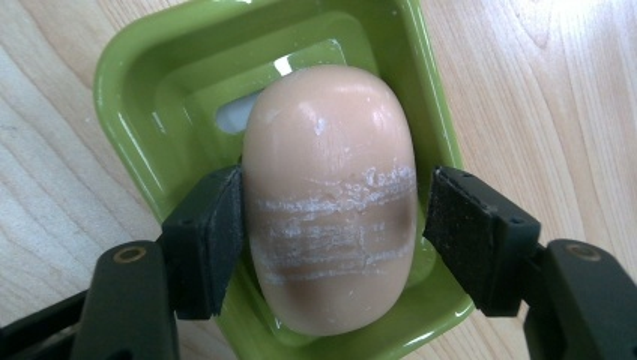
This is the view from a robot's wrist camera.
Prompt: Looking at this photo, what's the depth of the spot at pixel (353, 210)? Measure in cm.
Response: 8.0

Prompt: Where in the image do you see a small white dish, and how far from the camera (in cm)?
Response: small white dish not found

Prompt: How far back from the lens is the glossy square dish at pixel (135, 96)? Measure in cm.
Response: 8.6

